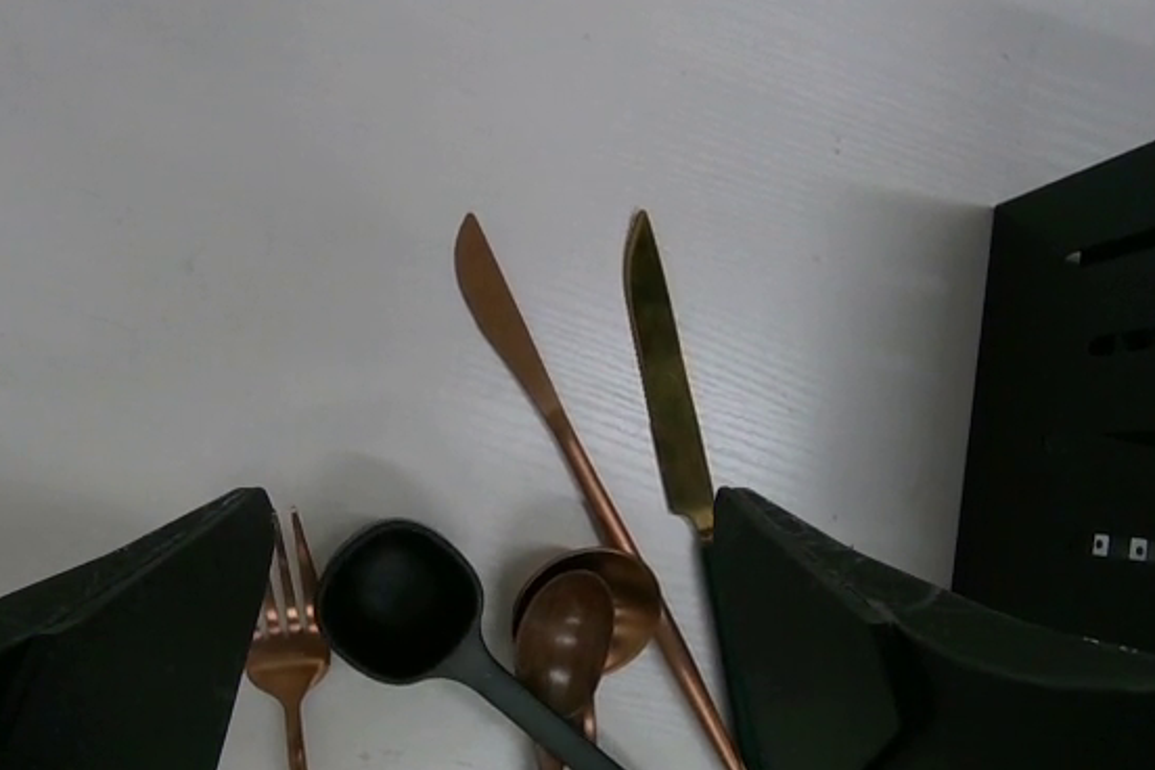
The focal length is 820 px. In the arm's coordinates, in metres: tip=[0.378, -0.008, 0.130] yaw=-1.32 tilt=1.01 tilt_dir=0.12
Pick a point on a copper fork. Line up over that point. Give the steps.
Copper fork: pixel (287, 637)
Spot straight below the gripper: (432, 506)
Error right in the picture ≈ -0.044 m
Error up in the picture ≈ -0.040 m
Picture right, in the arm's axes = (cos(yaw), sin(yaw)) = (cos(-1.32), sin(-1.32)) = (0.248, -0.969)
Picture up, in the arm's axes = (-sin(yaw), cos(yaw)) = (0.969, 0.248)
Move = error right × picture right + error up × picture up = -0.044 × (0.248, -0.969) + (-0.040) × (0.969, 0.248) = (-0.050, 0.033) m
Target = tip + move = (0.378, -0.008) + (-0.050, 0.033) = (0.328, 0.025) m
Length of the move = √((-0.050)² + 0.033²) = 0.060 m
Lined up before the move (within 0.02 m)? 0.060 ≥ 0.02, so no
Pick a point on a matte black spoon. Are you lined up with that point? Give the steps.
Matte black spoon: pixel (398, 601)
Spot straight below the gripper: (432, 506)
Error right in the picture ≈ -0.012 m
Error up in the picture ≈ -0.029 m
Picture right, in the arm's axes = (cos(yaw), sin(yaw)) = (cos(-1.32), sin(-1.32)) = (0.248, -0.969)
Picture up, in the arm's axes = (-sin(yaw), cos(yaw)) = (0.969, 0.248)
Move = error right × picture right + error up × picture up = -0.012 × (0.248, -0.969) + (-0.029) × (0.969, 0.248) = (-0.031, 0.004) m
Target = tip + move = (0.378, -0.008) + (-0.031, 0.004) = (0.347, -0.004) m
Length of the move = √((-0.031)² + 0.004²) = 0.031 m
Lined up (within 0.02 m)? 0.031 ≥ 0.02, so no
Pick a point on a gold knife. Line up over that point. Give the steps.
Gold knife: pixel (664, 375)
Spot straight below the gripper: (432, 506)
Error right in the picture ≈ 0.078 m
Error up in the picture ≈ 0.043 m
Picture right, in the arm's axes = (cos(yaw), sin(yaw)) = (cos(-1.32), sin(-1.32)) = (0.248, -0.969)
Picture up, in the arm's axes = (-sin(yaw), cos(yaw)) = (0.969, 0.248)
Move = error right × picture right + error up × picture up = 0.078 × (0.248, -0.969) + 0.043 × (0.969, 0.248) = (0.061, -0.065) m
Target = tip + move = (0.378, -0.008) + (0.061, -0.065) = (0.439, -0.073) m
Length of the move = √(0.061² + (-0.065)²) = 0.089 m
Lined up before the move (within 0.02 m)? 0.089 ≥ 0.02, so no
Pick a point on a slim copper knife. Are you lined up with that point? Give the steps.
Slim copper knife: pixel (513, 344)
Spot straight below the gripper: (432, 506)
Error right in the picture ≈ 0.027 m
Error up in the picture ≈ 0.052 m
Picture right, in the arm's axes = (cos(yaw), sin(yaw)) = (cos(-1.32), sin(-1.32)) = (0.248, -0.969)
Picture up, in the arm's axes = (-sin(yaw), cos(yaw)) = (0.969, 0.248)
Move = error right × picture right + error up × picture up = 0.027 × (0.248, -0.969) + 0.052 × (0.969, 0.248) = (0.057, -0.013) m
Target = tip + move = (0.378, -0.008) + (0.057, -0.013) = (0.435, -0.021) m
Length of the move = √(0.057² + (-0.013)²) = 0.058 m
Lined up (within 0.02 m)? 0.058 ≥ 0.02, so no
